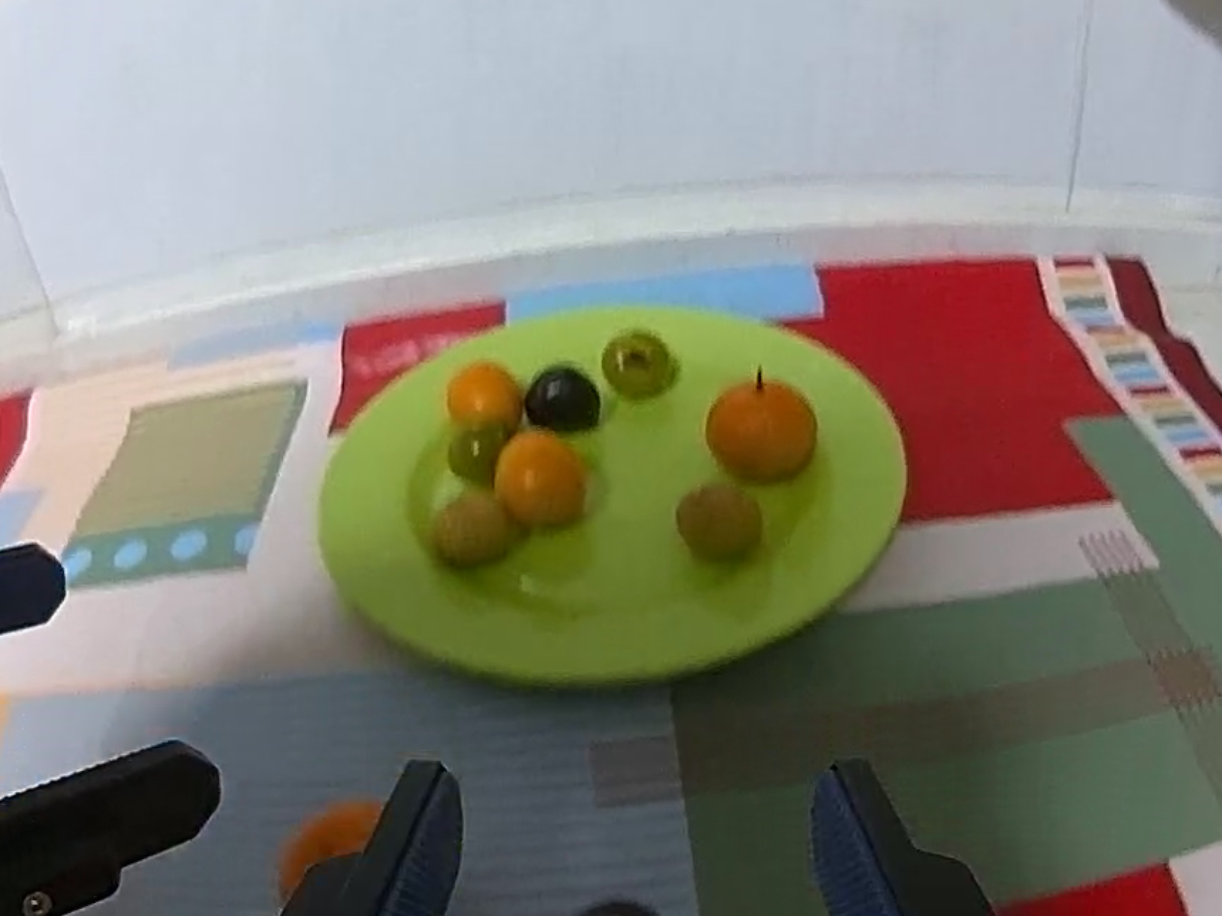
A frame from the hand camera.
Tell me the move, in the camera's own directions (left/right, up/down, forward/back), that brings the green plate located at (595,602) to where the orange located at (539,474) is. In cm, please.
2 cm to the left; 4 cm up; 1 cm forward

Is the orange located at (539,474) more than 1.6 cm in width?
yes

